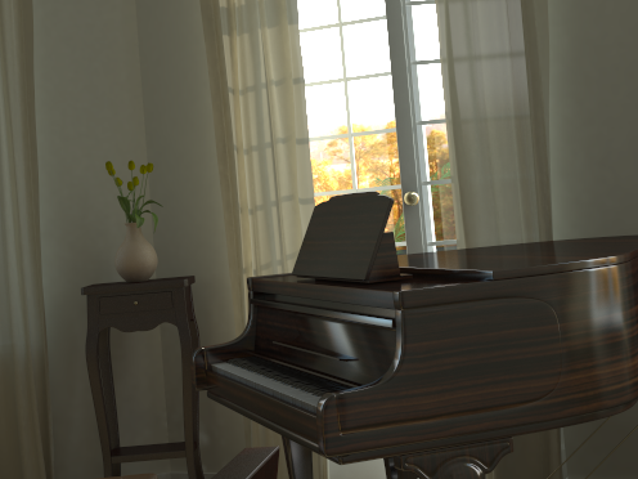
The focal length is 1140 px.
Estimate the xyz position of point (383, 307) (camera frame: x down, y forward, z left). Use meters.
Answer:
(0.19, 3.19, -0.18)

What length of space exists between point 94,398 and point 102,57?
177 centimetres

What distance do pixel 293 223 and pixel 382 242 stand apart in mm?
2097

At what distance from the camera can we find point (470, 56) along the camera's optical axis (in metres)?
5.07

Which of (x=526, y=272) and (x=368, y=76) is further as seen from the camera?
(x=368, y=76)

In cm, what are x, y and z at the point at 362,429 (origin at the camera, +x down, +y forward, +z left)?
(49, 302, -11)

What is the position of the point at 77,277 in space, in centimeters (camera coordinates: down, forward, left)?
(19, 594, 125)

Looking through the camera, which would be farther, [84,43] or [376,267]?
[84,43]

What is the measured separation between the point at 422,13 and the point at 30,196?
2158 mm

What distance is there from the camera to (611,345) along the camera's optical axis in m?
3.33

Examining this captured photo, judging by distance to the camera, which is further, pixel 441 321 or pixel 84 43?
pixel 84 43

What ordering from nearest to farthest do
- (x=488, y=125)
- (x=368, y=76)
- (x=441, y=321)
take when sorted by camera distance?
1. (x=441, y=321)
2. (x=488, y=125)
3. (x=368, y=76)

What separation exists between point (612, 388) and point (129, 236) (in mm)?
2994

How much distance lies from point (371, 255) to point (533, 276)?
53cm

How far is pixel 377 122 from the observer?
582cm

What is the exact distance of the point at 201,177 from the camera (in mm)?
5925

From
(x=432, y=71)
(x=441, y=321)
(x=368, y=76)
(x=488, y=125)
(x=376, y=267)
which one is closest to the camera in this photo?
(x=441, y=321)

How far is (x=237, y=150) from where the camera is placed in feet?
18.4

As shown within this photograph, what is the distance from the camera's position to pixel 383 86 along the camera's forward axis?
580cm

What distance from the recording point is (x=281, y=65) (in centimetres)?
551

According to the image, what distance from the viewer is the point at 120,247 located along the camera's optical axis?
5.68m

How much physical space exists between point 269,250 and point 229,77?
34.6 inches

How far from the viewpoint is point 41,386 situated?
5746 mm
